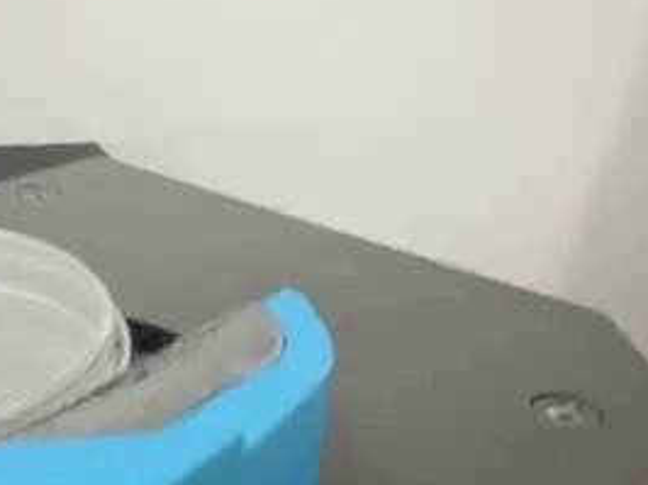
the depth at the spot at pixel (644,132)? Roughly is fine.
33 cm

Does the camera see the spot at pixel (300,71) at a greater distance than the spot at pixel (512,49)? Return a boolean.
True

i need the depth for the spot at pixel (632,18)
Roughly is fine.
33 cm

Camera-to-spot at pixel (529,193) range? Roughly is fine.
36 cm

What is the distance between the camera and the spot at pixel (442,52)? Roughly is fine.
37 cm

